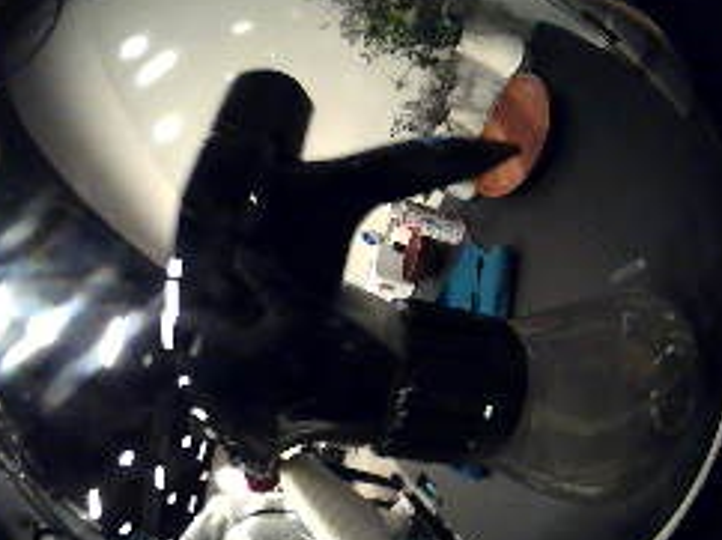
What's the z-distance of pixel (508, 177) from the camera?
35.9 centimetres
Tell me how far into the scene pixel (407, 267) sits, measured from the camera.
80.6 centimetres
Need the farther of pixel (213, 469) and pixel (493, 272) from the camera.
Pixel (213, 469)
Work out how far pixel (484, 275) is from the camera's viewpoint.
41.0 centimetres
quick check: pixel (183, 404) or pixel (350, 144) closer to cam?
Pixel (350, 144)
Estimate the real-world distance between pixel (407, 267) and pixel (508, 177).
48.5 centimetres
